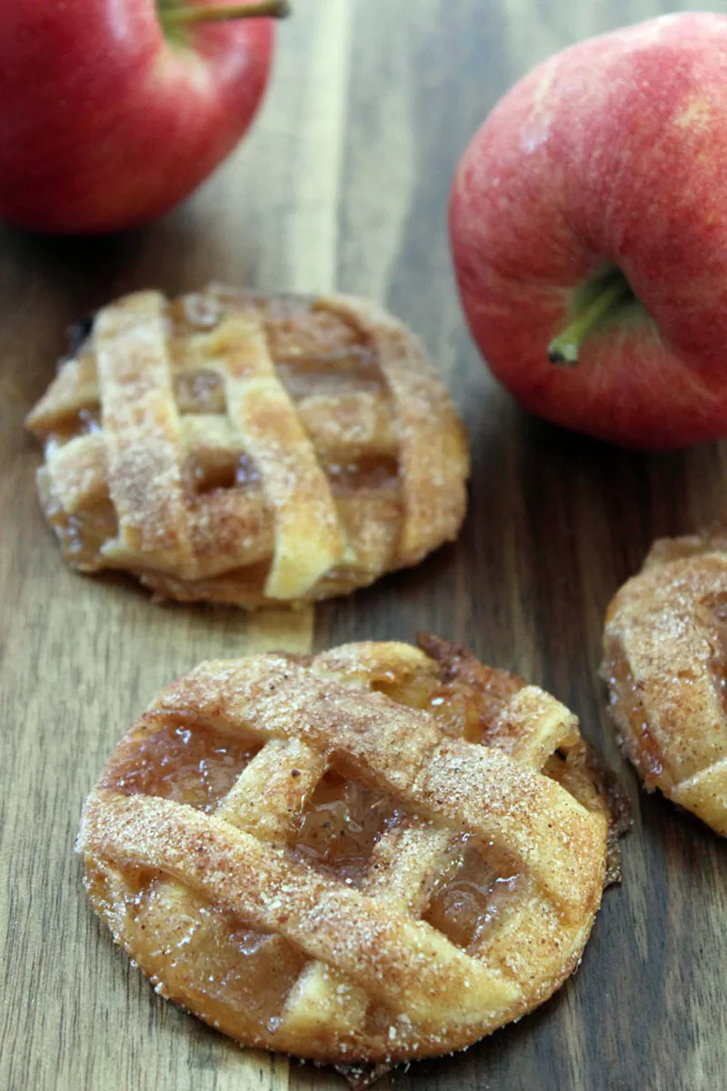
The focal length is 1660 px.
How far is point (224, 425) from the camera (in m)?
0.297
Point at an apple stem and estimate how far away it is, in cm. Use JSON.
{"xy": [586, 322], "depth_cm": 27.6}
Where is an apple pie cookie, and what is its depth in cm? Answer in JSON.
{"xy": [349, 846], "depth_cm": 25.1}
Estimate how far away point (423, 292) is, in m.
0.345
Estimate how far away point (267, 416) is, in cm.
29.5
